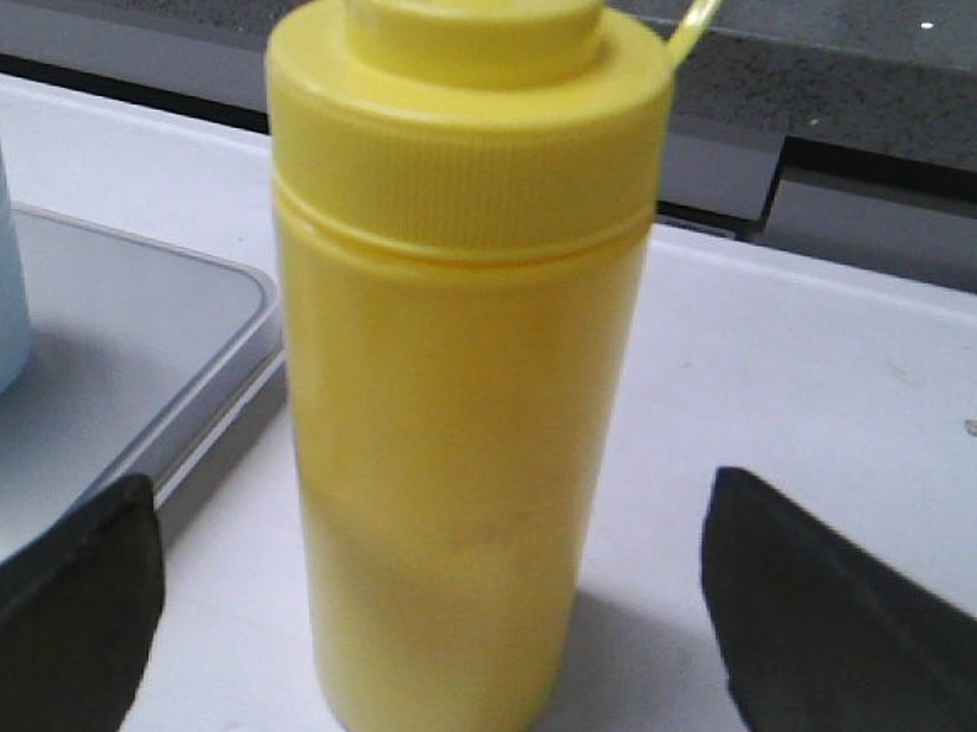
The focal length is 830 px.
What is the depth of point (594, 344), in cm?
13.0
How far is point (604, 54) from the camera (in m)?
0.119
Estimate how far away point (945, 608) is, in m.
0.080
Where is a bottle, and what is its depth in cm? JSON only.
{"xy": [468, 112], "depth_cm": 10.5}
